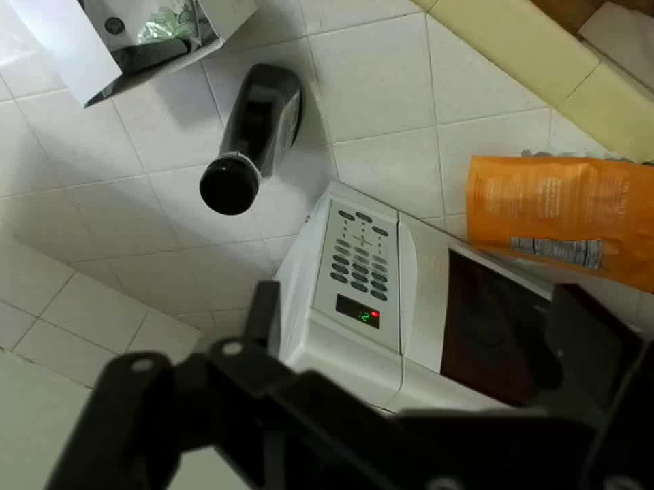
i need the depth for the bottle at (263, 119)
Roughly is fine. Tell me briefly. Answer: The z-distance from the camera to the bottle at (263, 119) is 16 in.
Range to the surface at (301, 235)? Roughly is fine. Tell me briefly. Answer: The camera sees the surface at (301, 235) at a depth of 22 in.
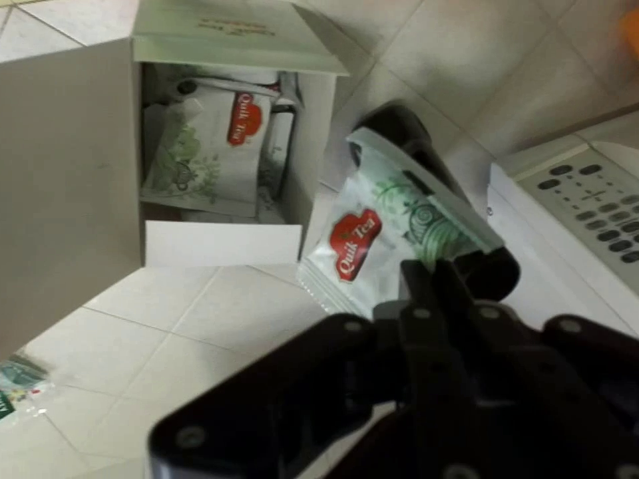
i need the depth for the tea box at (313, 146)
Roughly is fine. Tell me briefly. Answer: The z-distance from the camera to the tea box at (313, 146) is 12 in.
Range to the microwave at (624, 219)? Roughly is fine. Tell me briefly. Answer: The camera sees the microwave at (624, 219) at a depth of 14 in.
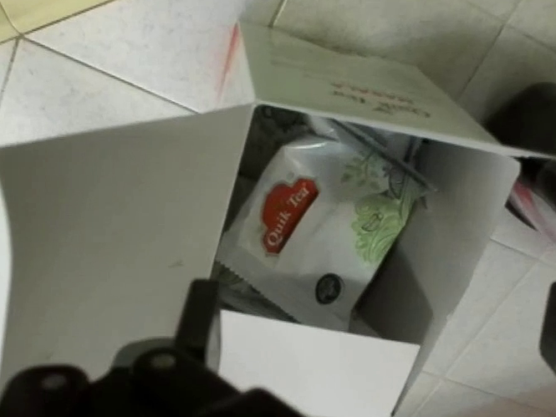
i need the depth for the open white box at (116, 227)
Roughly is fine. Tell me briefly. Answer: The z-distance from the camera to the open white box at (116, 227) is 7 in.
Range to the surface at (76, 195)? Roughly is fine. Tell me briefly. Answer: The camera sees the surface at (76, 195) at a depth of 6 in.
